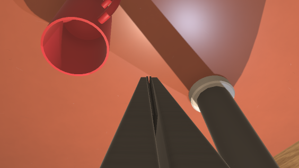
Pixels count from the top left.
Which way should I jog the tool to line it up with the mug @ (78, 37), left or right?
Answer:
left
Robot, how far forward along the approach axis is the mug @ (78, 37) from your fingertips? Report lengths in inches. Just the number.
Answer:
8.9
